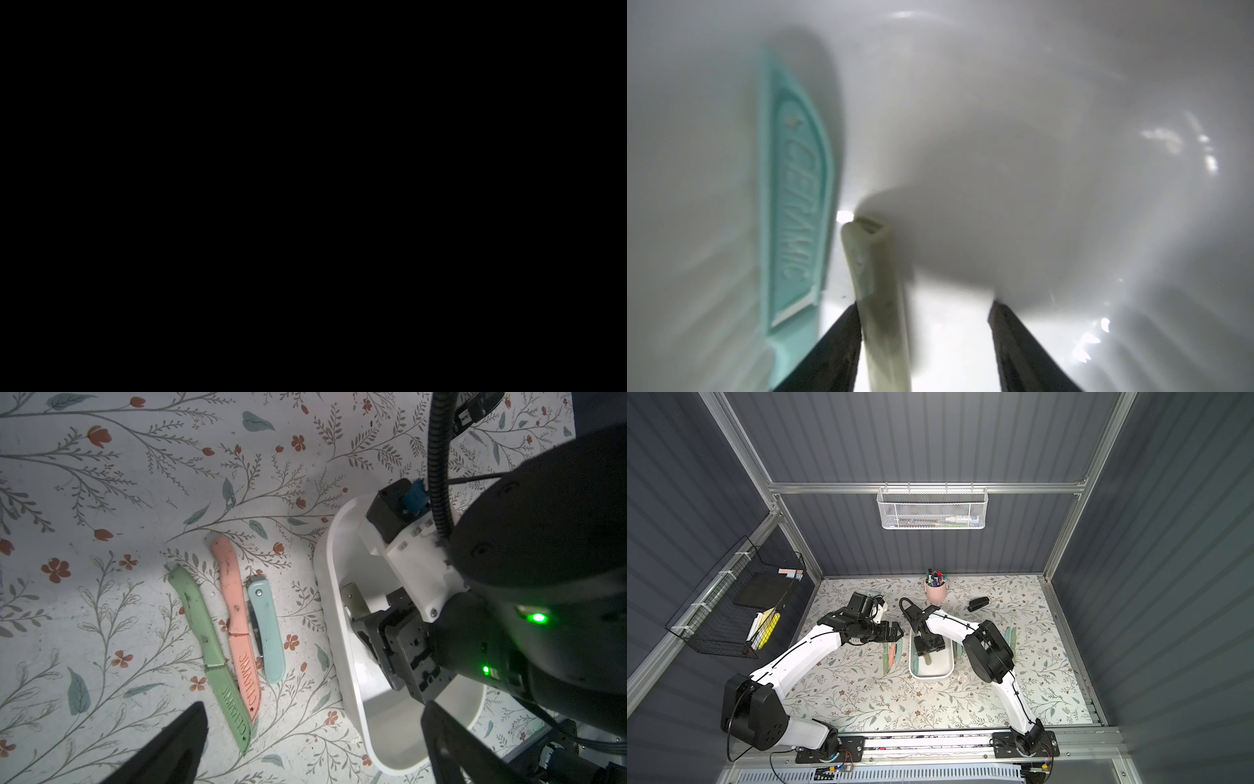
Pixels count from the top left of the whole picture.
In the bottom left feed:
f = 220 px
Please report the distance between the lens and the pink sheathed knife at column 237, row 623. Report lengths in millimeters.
Somewhere near 206 millimeters.
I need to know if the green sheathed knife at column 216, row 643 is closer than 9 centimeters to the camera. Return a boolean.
false
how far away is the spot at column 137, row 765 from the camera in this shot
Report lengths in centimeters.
That's 6.2 centimeters.
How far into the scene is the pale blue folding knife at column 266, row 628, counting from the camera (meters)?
The camera is 0.215 meters from the pale blue folding knife at column 266, row 628.
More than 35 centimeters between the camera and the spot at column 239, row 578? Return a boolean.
false
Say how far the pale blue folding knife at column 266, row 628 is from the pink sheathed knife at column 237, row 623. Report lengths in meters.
~0.028 meters
